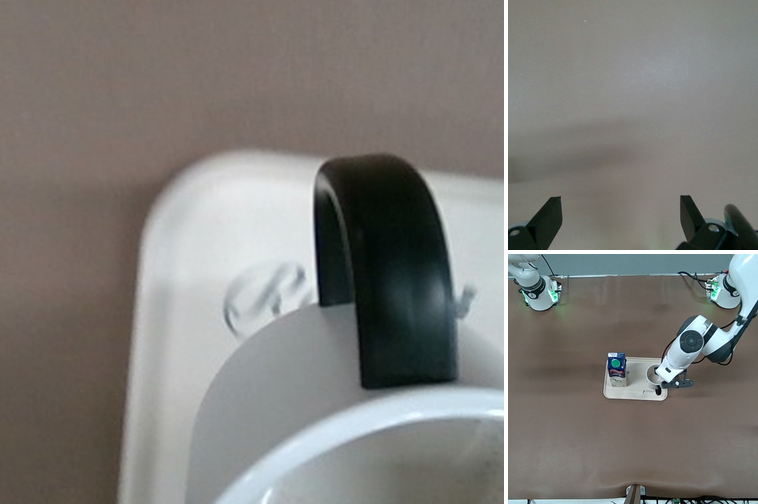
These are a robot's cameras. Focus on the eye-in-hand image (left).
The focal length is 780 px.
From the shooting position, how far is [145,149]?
257 millimetres

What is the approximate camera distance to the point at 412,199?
0.13 metres

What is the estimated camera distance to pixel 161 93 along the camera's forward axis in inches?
10.03

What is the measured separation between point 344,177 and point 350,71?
0.440ft

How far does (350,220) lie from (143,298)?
136 millimetres

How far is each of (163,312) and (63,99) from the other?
7.6cm

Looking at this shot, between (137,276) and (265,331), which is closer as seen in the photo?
(265,331)

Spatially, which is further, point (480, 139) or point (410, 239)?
point (480, 139)

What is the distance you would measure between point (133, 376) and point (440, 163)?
0.414 feet

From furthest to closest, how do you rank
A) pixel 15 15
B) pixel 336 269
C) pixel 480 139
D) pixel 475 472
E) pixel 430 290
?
pixel 480 139
pixel 15 15
pixel 475 472
pixel 336 269
pixel 430 290

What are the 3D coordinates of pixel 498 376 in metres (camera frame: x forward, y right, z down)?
(0.128, 0.041, 0.021)

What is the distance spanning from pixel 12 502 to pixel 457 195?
188mm

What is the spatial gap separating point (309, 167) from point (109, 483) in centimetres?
13.1

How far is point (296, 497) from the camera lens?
7.91 inches

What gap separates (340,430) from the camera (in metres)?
0.12

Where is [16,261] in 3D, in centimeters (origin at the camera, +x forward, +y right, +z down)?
(25.7, -7.8, 0.3)

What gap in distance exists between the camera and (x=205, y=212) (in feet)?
0.85

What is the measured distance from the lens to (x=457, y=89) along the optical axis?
0.870ft

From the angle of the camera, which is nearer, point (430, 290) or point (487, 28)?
point (430, 290)

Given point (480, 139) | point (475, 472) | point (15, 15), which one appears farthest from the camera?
point (480, 139)

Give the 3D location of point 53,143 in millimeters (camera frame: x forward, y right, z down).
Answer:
(253, -65, -35)

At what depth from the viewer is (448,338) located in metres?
0.12

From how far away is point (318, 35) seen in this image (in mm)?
258
